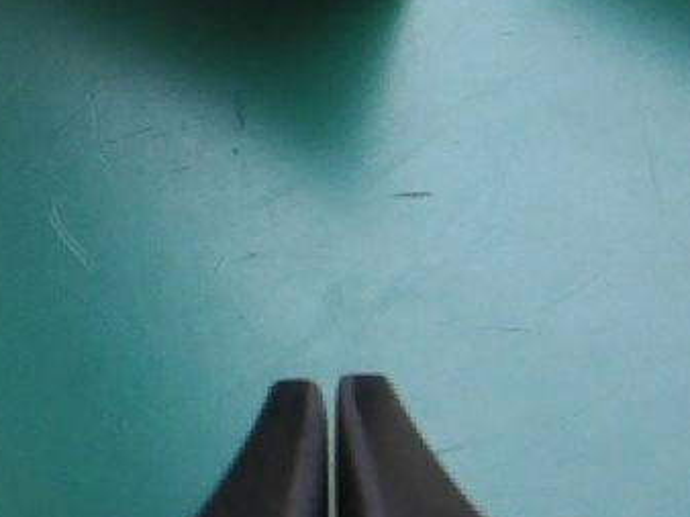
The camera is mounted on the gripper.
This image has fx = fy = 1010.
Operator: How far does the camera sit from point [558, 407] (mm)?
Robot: approximately 230 millimeters
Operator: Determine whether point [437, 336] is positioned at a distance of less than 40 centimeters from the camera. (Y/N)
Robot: Y
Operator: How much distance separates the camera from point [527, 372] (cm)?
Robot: approximately 23.3 centimeters
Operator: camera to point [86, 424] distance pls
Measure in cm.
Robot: approximately 23.2 centimeters
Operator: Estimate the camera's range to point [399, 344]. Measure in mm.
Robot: approximately 236 millimeters
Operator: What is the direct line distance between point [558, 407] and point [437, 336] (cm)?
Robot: approximately 3.1 centimeters
